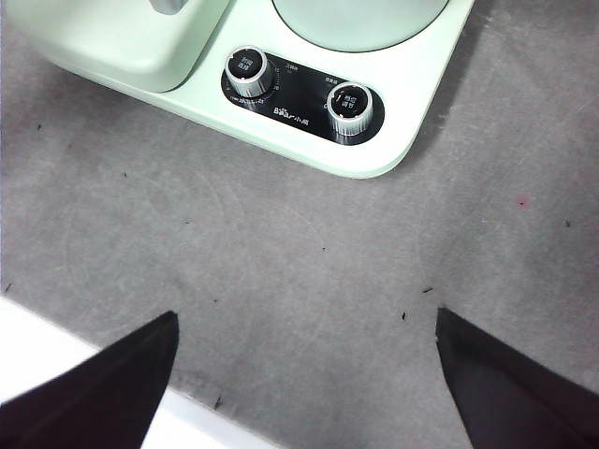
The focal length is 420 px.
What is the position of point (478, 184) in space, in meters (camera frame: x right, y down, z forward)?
(0.143, -0.032, 0.353)

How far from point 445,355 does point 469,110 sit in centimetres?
30.8

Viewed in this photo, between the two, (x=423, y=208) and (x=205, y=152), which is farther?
(x=205, y=152)

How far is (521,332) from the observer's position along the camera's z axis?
0.320 m

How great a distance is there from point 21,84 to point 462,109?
44.1cm

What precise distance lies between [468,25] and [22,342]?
49.0cm

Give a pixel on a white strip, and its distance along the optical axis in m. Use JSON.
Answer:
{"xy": [36, 354], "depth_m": 0.364}

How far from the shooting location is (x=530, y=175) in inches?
13.77

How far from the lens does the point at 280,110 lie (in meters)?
0.329

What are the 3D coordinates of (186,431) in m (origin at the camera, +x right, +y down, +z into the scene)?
(-0.094, 0.163, 0.332)

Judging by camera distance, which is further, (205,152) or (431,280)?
(205,152)

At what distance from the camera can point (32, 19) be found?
0.346 metres

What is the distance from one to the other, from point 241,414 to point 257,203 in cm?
17.3

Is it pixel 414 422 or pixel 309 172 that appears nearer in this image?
pixel 414 422

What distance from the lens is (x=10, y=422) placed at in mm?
70

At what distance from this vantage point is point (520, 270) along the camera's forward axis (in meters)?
0.332

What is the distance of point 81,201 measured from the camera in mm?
395

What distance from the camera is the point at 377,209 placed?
0.359 meters
